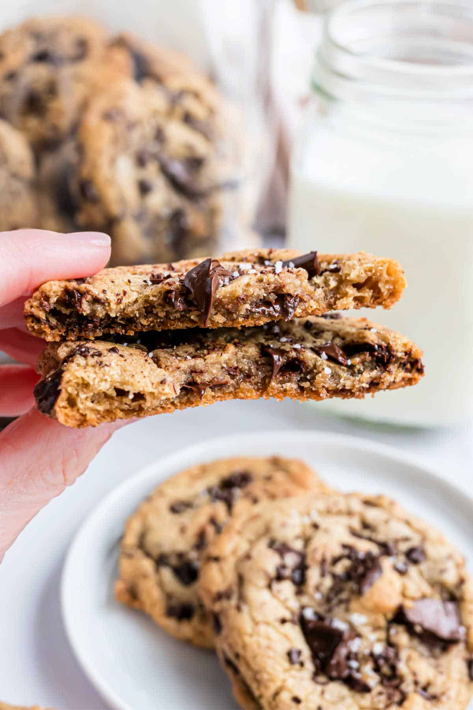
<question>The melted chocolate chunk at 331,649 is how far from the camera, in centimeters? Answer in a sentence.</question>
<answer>I'd estimate 25.4 centimetres.</answer>
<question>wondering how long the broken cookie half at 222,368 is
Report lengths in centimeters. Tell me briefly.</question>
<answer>Estimated 8.2 centimetres.</answer>
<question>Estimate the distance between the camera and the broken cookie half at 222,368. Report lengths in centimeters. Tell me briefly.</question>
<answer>Roughly 23.1 centimetres.</answer>
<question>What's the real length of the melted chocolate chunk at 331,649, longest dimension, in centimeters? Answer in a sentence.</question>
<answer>It's about 2.4 centimetres long.</answer>
